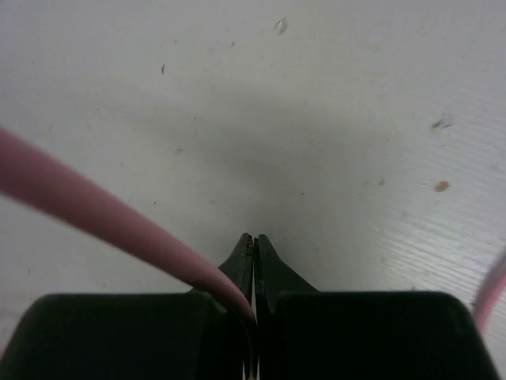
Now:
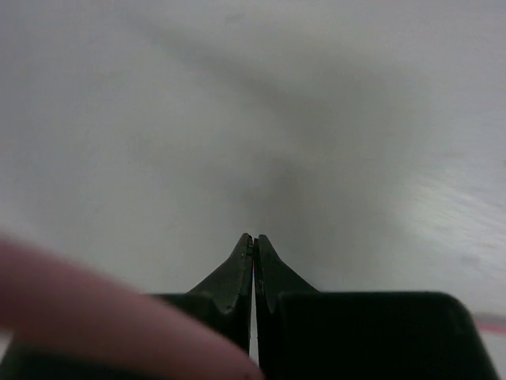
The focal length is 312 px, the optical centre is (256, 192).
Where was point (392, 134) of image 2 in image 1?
[324, 163]
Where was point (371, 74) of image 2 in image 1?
[297, 108]
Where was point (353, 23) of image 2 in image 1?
[276, 63]
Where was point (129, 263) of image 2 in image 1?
hidden
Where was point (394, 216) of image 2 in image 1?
[336, 248]
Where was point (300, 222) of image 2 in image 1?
hidden
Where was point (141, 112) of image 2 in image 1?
[77, 161]
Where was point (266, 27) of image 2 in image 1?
[197, 72]
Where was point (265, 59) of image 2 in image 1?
[197, 102]
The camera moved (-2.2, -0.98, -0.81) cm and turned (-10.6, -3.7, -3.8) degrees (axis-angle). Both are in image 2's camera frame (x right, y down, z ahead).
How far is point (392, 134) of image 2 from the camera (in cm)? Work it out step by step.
In image 1: (324, 163)
Lens distortion: small
With the camera's turn undone = (324, 163) rotated by (10.6, 3.7, 3.8) degrees = (352, 108)
Parallax in x = 352 - 392 = -40 px
Pixels from centre = 352 - 256 = 96 px
Depth = (focal length × move right - pixels from centre × move ahead) / parallax = (312 × (-2.2) - 96 × (-0.81)) / (-40) = (-686.4 - (-77.76)) / (-40) = -608.64 / (-40) = 15.2 cm
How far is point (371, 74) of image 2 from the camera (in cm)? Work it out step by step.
In image 1: (297, 108)
Lens distortion: small
With the camera's turn undone = (297, 108) rotated by (10.6, 3.7, 3.8) degrees = (329, 45)
Parallax in x = 329 - 371 = -42 px
Pixels from centre = 329 - 256 = 73 px
Depth = (focal length × move right - pixels from centre × move ahead) / parallax = (312 × (-2.2) - 73 × (-0.81)) / (-42) = (-686.4 - (-59.13)) / (-42) = -627.27 / (-42) = 14.9 cm
